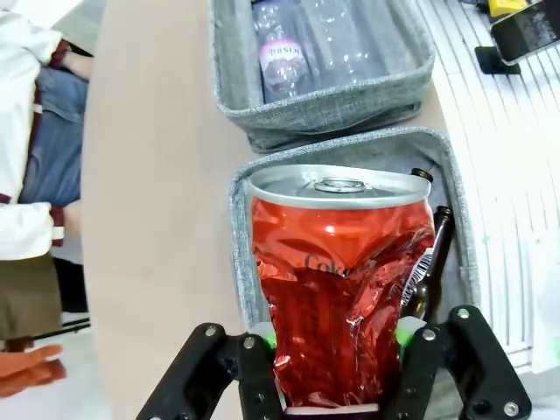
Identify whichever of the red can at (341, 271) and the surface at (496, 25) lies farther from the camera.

The surface at (496, 25).

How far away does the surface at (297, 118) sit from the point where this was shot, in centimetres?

30.3 centimetres.

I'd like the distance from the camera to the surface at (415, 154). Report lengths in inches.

12.8 inches.

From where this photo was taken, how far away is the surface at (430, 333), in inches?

3.9 inches.

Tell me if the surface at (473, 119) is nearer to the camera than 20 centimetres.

No.

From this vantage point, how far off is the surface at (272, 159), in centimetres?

30.5 centimetres.

